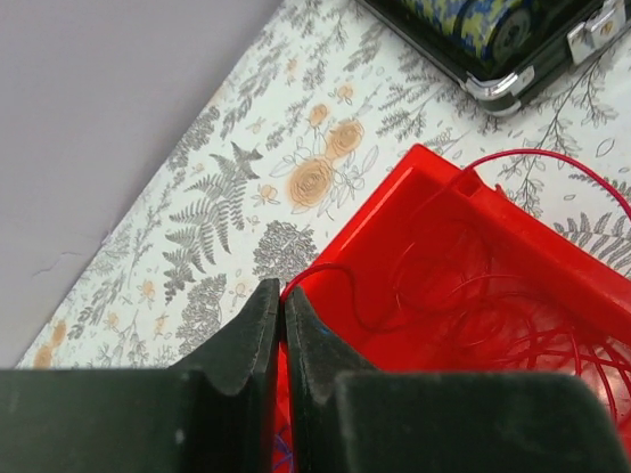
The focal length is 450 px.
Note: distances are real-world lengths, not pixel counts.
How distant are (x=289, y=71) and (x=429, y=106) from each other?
147 mm

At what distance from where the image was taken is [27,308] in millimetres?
483

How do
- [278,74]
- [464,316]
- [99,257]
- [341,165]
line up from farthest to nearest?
[99,257]
[278,74]
[341,165]
[464,316]

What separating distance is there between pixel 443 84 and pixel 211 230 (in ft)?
0.714

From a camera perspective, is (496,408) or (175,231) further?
(175,231)

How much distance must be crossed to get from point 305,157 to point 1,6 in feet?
0.826

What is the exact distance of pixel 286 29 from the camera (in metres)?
0.412

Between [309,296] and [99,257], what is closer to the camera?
[309,296]

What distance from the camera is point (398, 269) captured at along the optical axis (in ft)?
0.769

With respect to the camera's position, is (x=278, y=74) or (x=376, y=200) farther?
(x=278, y=74)

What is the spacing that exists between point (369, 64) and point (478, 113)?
102 mm

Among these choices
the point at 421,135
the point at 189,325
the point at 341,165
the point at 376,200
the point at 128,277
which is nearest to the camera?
the point at 376,200

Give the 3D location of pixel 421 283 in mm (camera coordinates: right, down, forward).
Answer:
(60, 26, 255)

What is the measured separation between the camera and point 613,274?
147mm

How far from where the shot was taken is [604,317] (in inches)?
6.44

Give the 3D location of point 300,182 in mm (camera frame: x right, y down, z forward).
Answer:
(-12, -41, 343)

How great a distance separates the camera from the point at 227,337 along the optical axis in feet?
0.304

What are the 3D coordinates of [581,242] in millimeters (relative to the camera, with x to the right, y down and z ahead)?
(130, 3, 224)

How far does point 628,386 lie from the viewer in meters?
0.196

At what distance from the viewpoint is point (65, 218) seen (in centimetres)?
44.3

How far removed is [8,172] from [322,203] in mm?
291

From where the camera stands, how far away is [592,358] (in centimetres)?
20.5

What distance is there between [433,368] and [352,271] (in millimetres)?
75
